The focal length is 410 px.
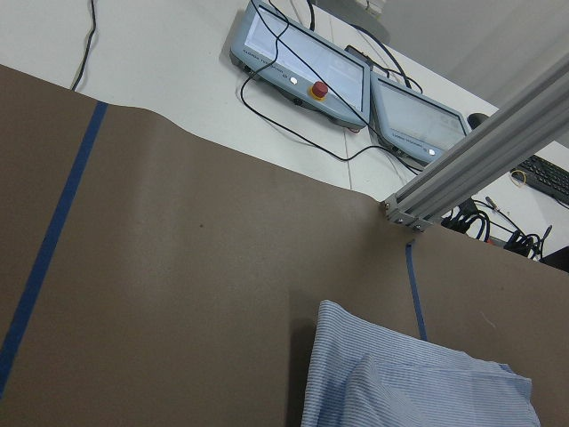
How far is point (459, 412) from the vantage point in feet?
1.43

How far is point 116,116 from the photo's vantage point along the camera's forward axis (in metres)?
0.42

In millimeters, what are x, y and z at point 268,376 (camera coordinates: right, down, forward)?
(-15, 140, 361)

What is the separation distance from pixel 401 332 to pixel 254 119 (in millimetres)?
416

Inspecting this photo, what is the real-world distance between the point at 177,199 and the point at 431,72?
1.03 m

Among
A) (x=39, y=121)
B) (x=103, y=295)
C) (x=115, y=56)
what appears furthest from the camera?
(x=115, y=56)

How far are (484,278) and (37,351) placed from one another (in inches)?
22.04

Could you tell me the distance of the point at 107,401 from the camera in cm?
29.2

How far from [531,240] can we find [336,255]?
1.778 ft

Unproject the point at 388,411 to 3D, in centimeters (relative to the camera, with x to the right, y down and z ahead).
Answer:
(9.3, 17.4, 36.8)

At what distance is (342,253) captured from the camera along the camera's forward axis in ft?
1.59

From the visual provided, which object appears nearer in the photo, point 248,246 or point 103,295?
point 103,295

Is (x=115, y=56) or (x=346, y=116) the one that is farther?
(x=346, y=116)

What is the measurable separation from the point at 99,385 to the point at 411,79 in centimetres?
101.4

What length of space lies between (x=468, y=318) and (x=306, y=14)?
0.78m

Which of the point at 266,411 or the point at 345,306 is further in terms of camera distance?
the point at 345,306

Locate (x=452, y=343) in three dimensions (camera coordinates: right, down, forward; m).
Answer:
(0.204, 0.155, 0.500)

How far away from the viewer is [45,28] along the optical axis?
58.1cm

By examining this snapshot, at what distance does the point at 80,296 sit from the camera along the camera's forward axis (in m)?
0.32

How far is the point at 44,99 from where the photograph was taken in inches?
15.50

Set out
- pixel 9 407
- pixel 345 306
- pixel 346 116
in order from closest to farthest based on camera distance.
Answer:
pixel 9 407
pixel 345 306
pixel 346 116

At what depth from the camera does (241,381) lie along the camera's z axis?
347 millimetres

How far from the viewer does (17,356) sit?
0.918 feet
